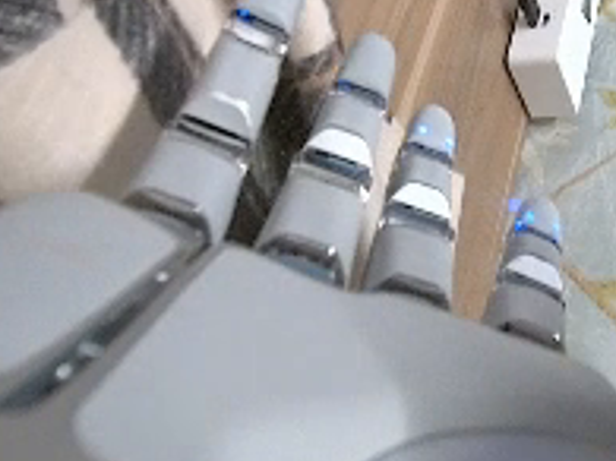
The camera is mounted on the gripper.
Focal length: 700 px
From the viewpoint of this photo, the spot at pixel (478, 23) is 49 cm away.
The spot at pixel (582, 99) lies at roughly 53 cm from the camera.
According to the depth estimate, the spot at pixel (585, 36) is 54 cm from the camera.
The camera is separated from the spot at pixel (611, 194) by 48 cm.
